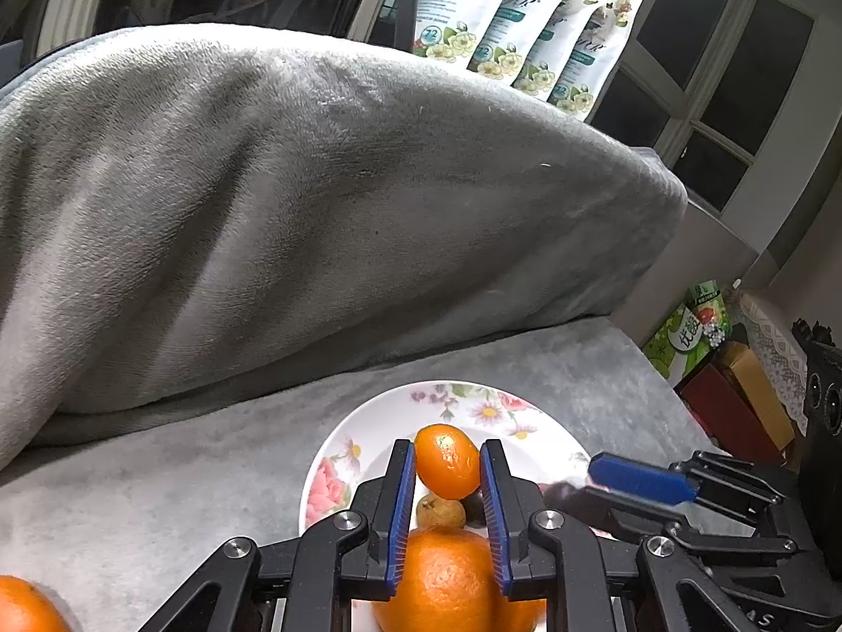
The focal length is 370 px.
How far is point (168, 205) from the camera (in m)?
0.095
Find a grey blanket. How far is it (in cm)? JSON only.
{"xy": [215, 217], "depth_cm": 11.3}
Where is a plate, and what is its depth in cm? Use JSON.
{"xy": [542, 454], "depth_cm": 22.3}
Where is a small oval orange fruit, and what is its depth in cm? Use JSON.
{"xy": [446, 456], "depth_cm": 12.2}
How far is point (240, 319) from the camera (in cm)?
15.0
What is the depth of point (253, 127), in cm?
9.8
